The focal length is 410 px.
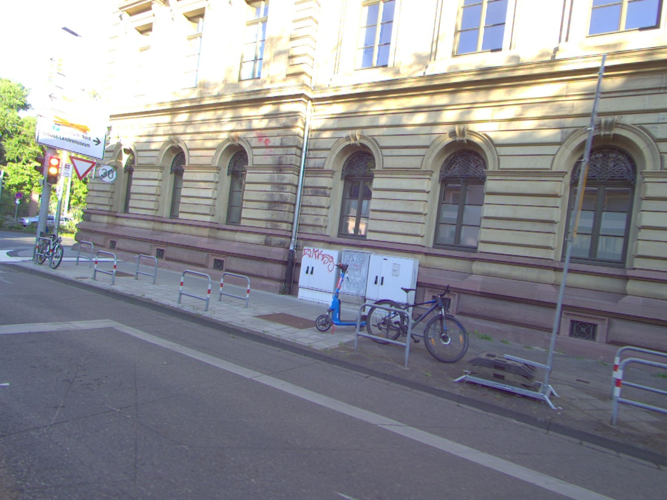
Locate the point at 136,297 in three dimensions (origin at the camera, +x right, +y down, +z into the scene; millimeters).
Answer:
(-4172, 986, 9001)

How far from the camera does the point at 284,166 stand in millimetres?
12209

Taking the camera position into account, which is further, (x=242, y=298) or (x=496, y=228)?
(x=242, y=298)

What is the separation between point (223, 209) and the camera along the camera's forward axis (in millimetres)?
14251

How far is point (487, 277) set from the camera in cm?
906

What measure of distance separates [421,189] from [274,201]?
4501 mm

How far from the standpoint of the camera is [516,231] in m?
8.81

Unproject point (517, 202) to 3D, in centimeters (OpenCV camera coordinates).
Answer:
(405, -100, 884)

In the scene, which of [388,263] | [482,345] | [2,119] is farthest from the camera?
[2,119]

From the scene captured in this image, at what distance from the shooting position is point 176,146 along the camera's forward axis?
15.3 meters

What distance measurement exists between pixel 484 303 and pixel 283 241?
5885 mm

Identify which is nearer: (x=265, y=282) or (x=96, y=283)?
(x=96, y=283)

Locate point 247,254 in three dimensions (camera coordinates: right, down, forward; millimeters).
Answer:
(-2592, 141, 12632)

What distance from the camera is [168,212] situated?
52.6 feet

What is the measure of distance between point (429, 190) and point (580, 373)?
5232mm

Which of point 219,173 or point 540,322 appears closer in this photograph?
point 540,322

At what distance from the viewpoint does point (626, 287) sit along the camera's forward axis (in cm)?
783

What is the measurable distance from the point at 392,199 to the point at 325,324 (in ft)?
14.8

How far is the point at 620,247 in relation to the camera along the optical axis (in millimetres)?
8219

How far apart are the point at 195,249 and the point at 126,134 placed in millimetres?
6420

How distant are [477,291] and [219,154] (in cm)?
946

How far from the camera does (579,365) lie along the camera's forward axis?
6982 mm

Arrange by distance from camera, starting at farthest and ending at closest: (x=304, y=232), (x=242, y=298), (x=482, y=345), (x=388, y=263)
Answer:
(x=304, y=232), (x=242, y=298), (x=388, y=263), (x=482, y=345)
